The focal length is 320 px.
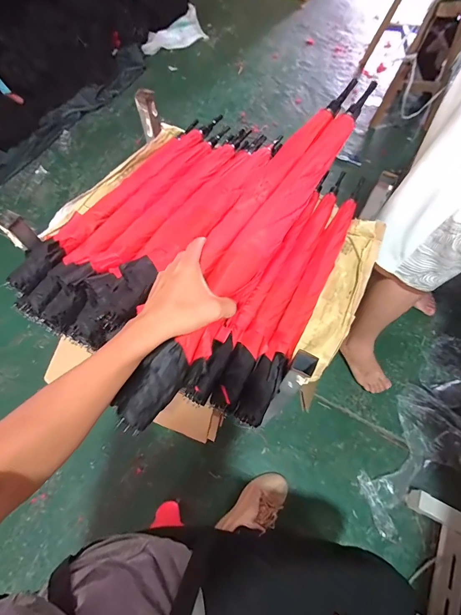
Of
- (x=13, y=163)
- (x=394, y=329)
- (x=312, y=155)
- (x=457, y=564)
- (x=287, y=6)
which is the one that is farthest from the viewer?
(x=287, y=6)

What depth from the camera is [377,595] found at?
0.550 metres

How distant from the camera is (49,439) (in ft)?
1.115

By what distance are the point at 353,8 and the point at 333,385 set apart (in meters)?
2.347

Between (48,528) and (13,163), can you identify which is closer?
(48,528)

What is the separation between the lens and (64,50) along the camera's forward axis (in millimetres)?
1521

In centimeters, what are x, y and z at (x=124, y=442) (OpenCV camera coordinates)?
(-33.2, 42.0, 100.5)

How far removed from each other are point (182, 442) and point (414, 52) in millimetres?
1797

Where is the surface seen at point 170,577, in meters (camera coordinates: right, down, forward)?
(-0.076, 0.339, 0.405)

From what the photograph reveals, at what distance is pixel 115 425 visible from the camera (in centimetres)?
102.2

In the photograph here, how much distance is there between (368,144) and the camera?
1.660m

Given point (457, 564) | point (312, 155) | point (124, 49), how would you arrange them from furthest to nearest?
point (124, 49)
point (457, 564)
point (312, 155)

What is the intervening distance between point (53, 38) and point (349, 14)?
1728 millimetres

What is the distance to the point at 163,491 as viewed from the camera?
3.127 feet

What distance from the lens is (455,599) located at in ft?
2.704

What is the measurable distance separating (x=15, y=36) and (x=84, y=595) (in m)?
1.905

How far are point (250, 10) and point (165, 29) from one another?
1.947 ft

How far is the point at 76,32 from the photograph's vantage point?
1516mm

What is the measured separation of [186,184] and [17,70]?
53.69 inches

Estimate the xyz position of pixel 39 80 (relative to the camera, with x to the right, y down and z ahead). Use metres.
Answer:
(-0.896, -1.064, 1.511)

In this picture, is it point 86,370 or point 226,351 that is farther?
point 226,351

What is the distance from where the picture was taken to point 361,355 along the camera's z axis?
105.3 centimetres

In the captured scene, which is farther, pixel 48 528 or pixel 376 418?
pixel 376 418
